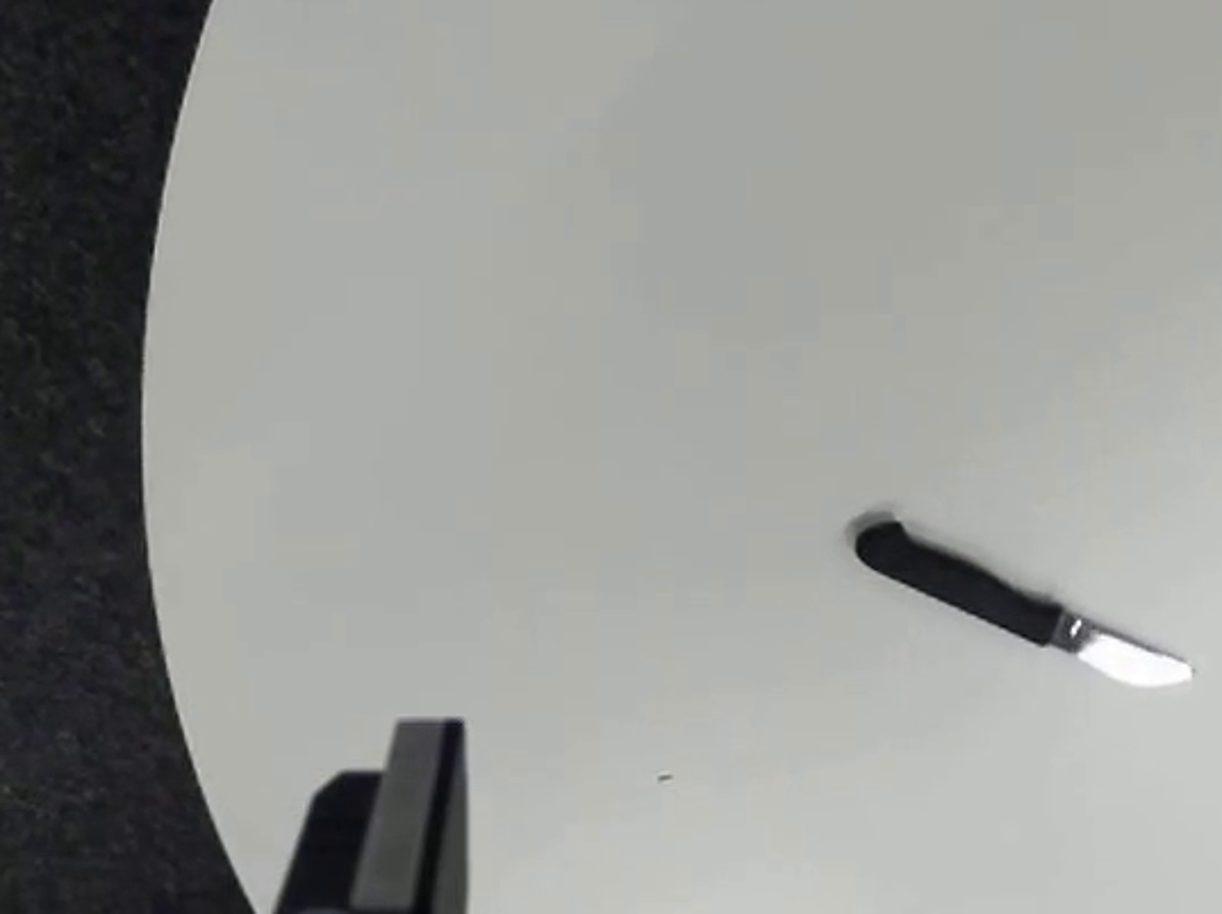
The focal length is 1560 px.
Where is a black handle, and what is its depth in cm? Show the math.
Location: (959, 583)
Opposite edges: (859, 532), (1051, 631)
Span in the image = √((1051 - 859)² + (631 - 532)²) = 216 px
Actual span ≈ 10.1 cm
Distance = focal length × actual span / span in the image = 1560 × 10.1 / 216 = 72.9 cm
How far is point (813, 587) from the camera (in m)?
0.704
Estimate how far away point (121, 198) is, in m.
1.345
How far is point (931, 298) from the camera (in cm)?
64.6
